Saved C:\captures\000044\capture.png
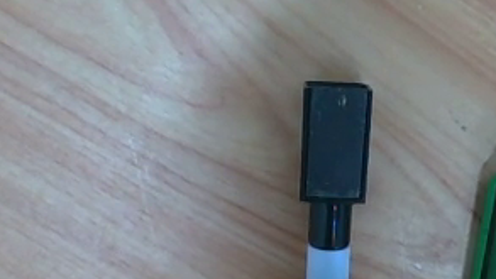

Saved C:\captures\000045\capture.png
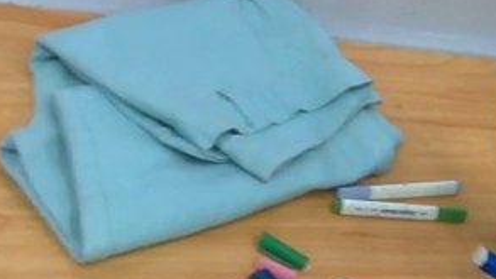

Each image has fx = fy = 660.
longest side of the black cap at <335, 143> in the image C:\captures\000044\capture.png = 0.9 inches
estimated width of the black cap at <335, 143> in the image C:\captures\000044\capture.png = 0.5 inches
